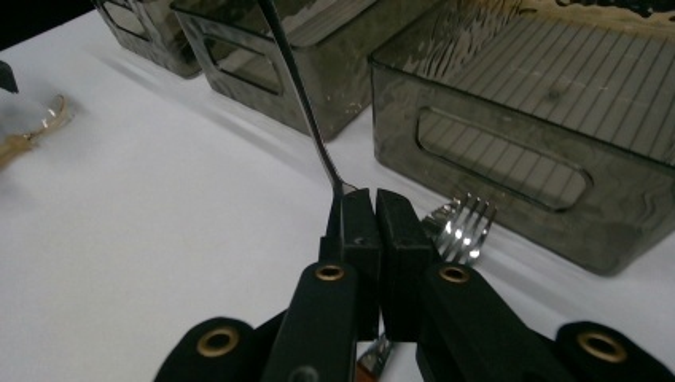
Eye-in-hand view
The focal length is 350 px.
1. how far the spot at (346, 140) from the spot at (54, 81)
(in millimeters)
352 mm
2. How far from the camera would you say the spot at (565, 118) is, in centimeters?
24.2 cm
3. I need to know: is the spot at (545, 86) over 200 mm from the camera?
Yep
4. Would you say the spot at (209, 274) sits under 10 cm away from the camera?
Nope
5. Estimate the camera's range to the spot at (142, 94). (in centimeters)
34.0 cm
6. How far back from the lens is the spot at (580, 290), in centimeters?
16.9 cm
